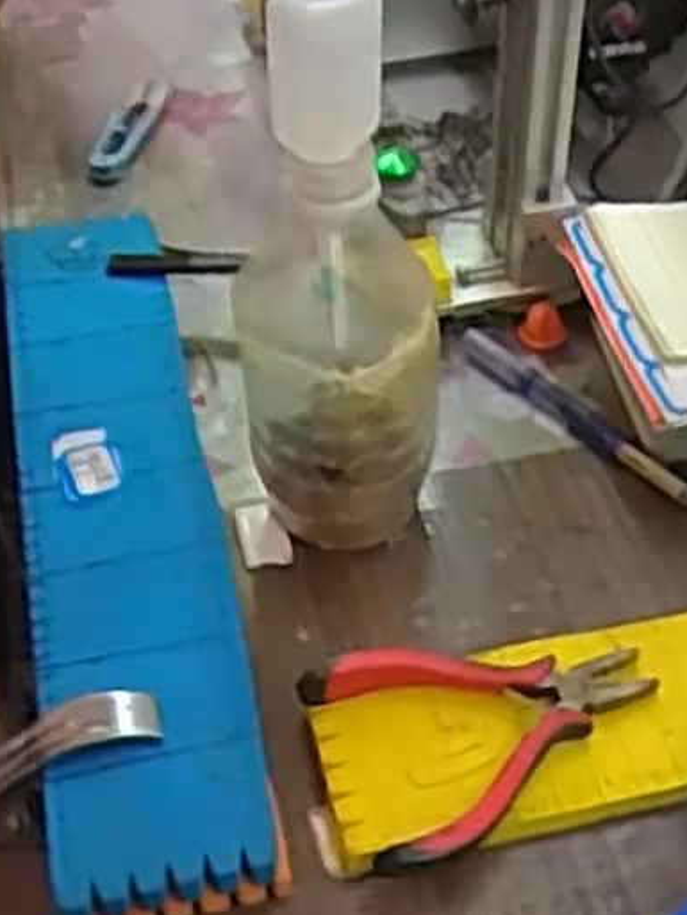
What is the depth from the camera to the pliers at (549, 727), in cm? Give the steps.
Edge pixels: (315, 759), (658, 682)
Physical size across the view ≈ 11.7 cm
Size in the image = √((658 − 315)² + (759 − 682)²) = 352 px
Focal length ≈ 1410 px
Depth = focal length × physical size / size in the image = 1410 × 11.7 / 352 = 46.9 cm
